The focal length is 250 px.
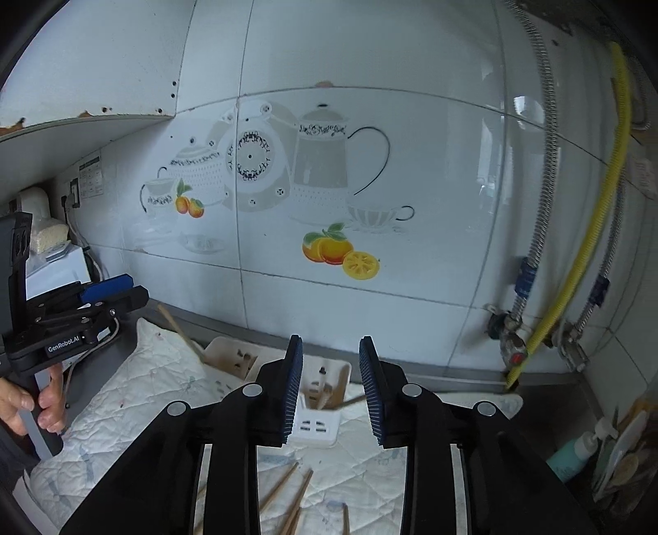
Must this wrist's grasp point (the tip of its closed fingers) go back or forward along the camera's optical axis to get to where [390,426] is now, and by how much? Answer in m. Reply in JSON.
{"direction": "back", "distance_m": 0.062}

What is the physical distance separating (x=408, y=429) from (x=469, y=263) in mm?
267

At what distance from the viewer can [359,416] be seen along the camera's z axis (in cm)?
37.9

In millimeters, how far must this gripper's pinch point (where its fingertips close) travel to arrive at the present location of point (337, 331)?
244

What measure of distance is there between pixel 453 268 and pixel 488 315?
9.2 centimetres

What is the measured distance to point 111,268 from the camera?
0.480 metres

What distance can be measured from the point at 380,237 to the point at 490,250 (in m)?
0.140

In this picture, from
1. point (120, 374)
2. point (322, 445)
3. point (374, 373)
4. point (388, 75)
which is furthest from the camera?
point (120, 374)

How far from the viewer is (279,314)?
0.383 meters

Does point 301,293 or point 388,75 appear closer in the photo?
point 388,75

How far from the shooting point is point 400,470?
0.289 metres

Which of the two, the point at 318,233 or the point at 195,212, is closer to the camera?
the point at 318,233

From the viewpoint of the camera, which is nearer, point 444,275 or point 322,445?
point 444,275

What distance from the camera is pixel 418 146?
23.9 centimetres

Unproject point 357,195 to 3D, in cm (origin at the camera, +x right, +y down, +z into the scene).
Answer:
(3.4, -9.7, 28.1)

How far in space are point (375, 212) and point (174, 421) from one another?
0.905ft

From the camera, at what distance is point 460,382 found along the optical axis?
1.069ft

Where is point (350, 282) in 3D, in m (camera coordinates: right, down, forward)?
(0.029, 0.003, 0.330)

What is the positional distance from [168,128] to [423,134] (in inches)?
14.78

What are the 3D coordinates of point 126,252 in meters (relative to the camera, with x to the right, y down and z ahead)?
(-0.455, -0.061, 0.435)

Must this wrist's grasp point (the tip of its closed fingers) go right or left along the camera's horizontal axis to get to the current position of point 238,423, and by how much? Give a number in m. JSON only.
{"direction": "left", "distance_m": 0.028}

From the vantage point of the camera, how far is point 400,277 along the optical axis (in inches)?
12.19

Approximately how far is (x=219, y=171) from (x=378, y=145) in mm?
214

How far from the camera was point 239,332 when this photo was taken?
40.6 cm

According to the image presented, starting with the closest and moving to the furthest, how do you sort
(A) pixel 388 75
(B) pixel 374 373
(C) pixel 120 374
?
(B) pixel 374 373 < (A) pixel 388 75 < (C) pixel 120 374

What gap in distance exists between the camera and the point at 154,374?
408mm

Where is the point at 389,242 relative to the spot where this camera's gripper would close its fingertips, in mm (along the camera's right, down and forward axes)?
(72, -82, 165)
